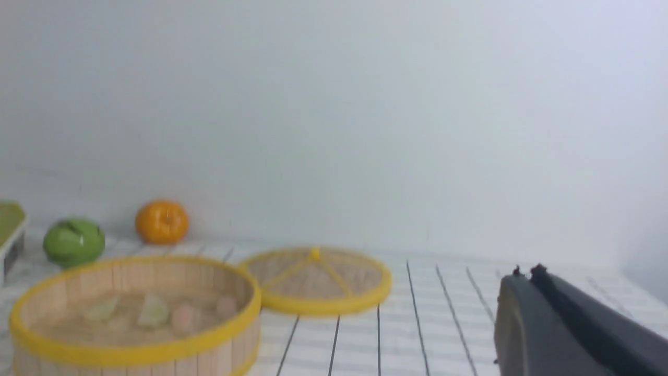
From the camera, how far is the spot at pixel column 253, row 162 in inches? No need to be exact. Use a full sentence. The spot at pixel column 253, row 162 lies at roughly 30 inches from the camera.
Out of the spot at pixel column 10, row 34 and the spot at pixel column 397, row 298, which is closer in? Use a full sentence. Of the two, the spot at pixel column 10, row 34 and the spot at pixel column 397, row 298, the one nearest the camera is the spot at pixel column 397, row 298.
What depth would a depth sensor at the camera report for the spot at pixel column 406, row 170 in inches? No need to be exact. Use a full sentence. The spot at pixel column 406, row 170 lies at roughly 30 inches from the camera.
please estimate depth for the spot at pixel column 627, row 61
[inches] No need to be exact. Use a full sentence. From the viewpoint of this photo, the spot at pixel column 627, row 61 is 27 inches away.
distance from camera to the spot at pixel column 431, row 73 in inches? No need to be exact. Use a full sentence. In this image, the depth of the spot at pixel column 431, row 73 is roughly 28 inches.
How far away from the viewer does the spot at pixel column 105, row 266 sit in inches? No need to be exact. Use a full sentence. The range from the camera to the spot at pixel column 105, row 266 is 21 inches.
